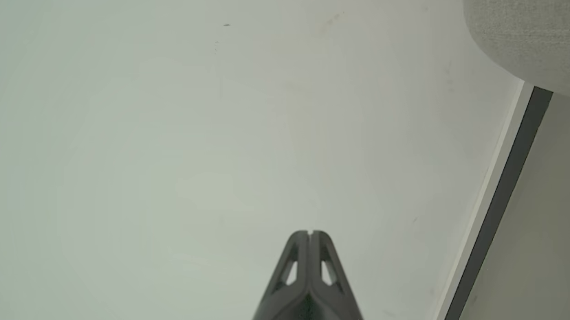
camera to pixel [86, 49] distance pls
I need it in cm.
Maybe 59.6 centimetres.

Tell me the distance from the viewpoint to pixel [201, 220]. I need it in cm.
Its depth is about 70.5 centimetres.

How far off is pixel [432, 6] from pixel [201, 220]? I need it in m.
Roughly 0.571 metres in a straight line.

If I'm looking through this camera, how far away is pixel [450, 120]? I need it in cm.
Estimated at 62.6 centimetres.

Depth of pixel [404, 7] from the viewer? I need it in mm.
It's roughly 568 millimetres from the lens.

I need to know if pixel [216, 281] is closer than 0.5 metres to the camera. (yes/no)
no

